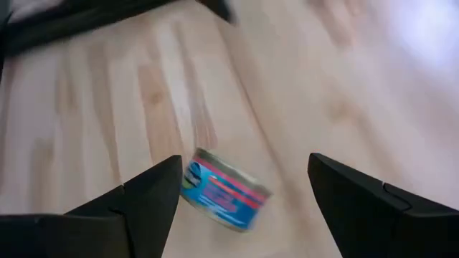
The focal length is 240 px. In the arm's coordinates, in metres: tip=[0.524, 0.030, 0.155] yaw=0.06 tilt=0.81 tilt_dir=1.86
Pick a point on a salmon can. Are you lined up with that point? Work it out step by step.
Salmon can: at (220, 190)
Going straight down, the gripper lands at: (271, 204)
Error right in the picture ≈ -0.036 m
Error up in the picture ≈ 0.003 m
Picture right, in the arm's axes = (cos(yaw), sin(yaw)) = (cos(0.06), sin(0.06)) = (0.998, 0.060)
Picture up, in the arm's axes = (-sin(yaw), cos(yaw)) = (-0.060, 0.998)
Move = error right × picture right + error up × picture up = -0.036 × (0.998, 0.060) + 0.003 × (-0.060, 0.998) = (-0.036, 0.001) m
New position = tip + move = (0.524, 0.030) + (-0.036, 0.001) = (0.488, 0.031) m
Distance to move = √((-0.036)² + 0.001²) = 0.036 m
Lined up (within 0.02 m)? 0.036 ≥ 0.02, so no
